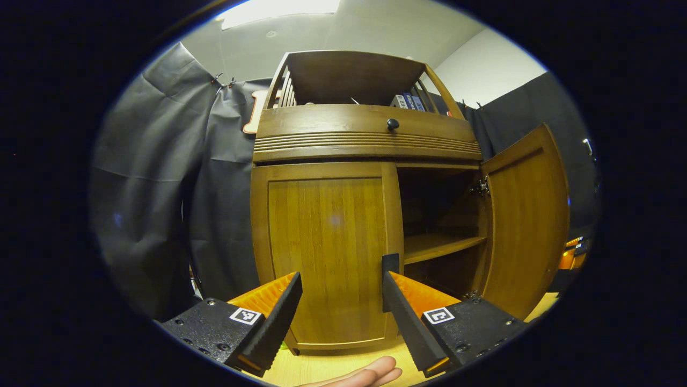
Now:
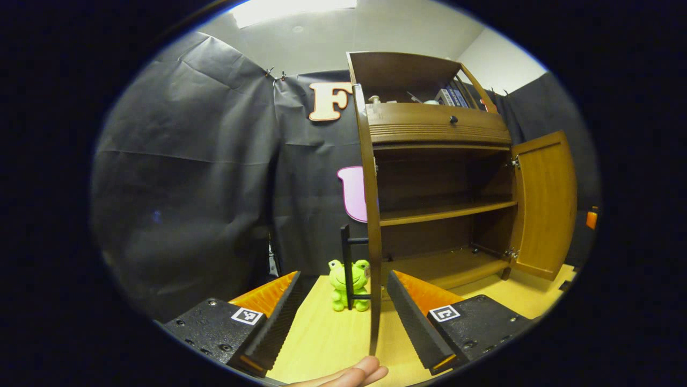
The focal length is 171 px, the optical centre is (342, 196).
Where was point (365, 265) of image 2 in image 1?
hidden
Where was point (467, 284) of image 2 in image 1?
hidden
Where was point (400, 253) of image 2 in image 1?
hidden
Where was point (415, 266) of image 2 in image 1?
hidden
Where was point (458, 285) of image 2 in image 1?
hidden
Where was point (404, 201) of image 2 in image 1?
hidden
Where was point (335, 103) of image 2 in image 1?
hidden
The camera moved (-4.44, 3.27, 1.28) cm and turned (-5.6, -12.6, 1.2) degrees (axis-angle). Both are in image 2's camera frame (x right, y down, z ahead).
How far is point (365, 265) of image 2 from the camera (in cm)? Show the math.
Same point in image 1: hidden, so can't triangulate
Depth ≈ 48.9 cm
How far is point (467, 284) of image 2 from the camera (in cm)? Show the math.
Same point in image 1: hidden, so can't triangulate
Depth ≈ 37.0 cm
